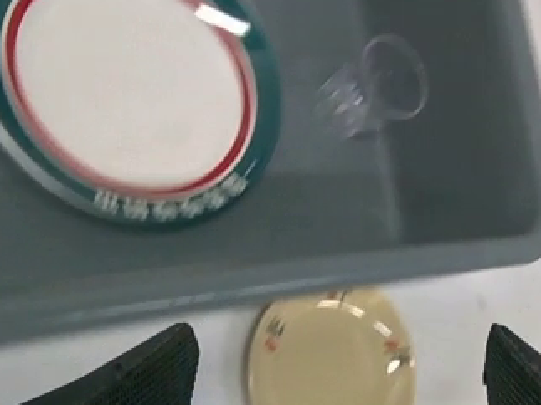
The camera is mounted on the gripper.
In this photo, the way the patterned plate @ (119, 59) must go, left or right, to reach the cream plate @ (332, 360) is right.
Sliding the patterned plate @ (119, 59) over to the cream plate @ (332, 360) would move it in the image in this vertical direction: down.
